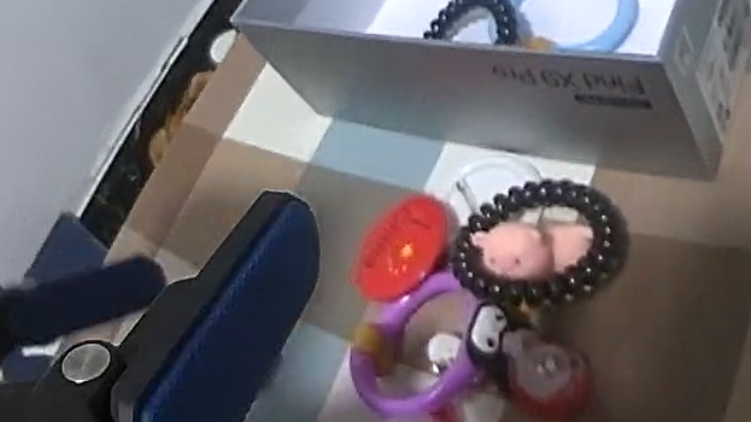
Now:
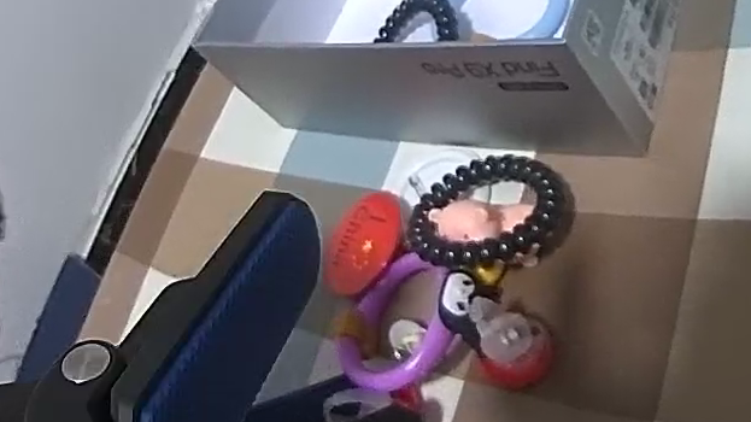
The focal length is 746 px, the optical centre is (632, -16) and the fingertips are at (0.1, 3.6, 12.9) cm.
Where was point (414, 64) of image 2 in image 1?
[481, 66]
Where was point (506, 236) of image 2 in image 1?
[557, 277]
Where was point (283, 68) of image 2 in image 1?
[325, 53]
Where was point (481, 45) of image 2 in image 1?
[556, 52]
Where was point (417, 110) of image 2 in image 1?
[469, 111]
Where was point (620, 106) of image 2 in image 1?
[698, 128]
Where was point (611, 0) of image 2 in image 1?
[701, 17]
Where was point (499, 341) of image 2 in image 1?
[535, 372]
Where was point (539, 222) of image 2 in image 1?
[593, 264]
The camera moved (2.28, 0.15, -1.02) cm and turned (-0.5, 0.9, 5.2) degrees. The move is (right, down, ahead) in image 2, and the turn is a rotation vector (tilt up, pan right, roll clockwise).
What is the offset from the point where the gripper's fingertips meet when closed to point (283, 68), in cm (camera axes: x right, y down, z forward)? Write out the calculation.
In image 1: (325, 53)
Lens distortion: too large to triangulate
Estimated depth ≈ 25.4 cm
Right of the camera ≈ -12.9 cm
Down from the camera ≈ 3.1 cm
From the fingertips = (right, down, depth) − fingertips = (-12.9, 3.1, 25.4) − (0.1, 3.6, 12.9) = (-13.0, -0.5, 12.5) cm
Between the fingers? no
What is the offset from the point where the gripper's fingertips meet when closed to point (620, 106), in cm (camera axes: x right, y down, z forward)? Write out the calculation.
In image 1: (698, 128)
Lens distortion: small
Corrected for the turn = (698, 128) rotated by (0.5, -0.9, -5.2) degrees = (699, 115)
Disparity in x = 699 − 620 = 79 px
Pixels from centre = 699 − 632 = 67 px
Depth = (focal length × move right − pixels from centre × move ahead) ÷ disparity = (746 × 2.28 − 67 × (-1.02)) ÷ 79 = (1700.88 − (-68.34)) ÷ 79 = 1769.22 ÷ 79 = 22.4 cm
Right of the camera = (x − centre x) × depth ÷ focal length = (620 − 632) × 22.4 ÷ 746 = -0.4 cm
Down from the camera = (y − centre y) × depth ÷ focal length = (106 − (-16)) × 22.4 ÷ 746 = 3.7 cm
From the fingertips = (right, down, depth) − fingertips = (-0.4, 3.7, 22.4) − (0.1, 3.6, 12.9) = (-0.5, 0.1, 9.5) cm
Between the fingers? no
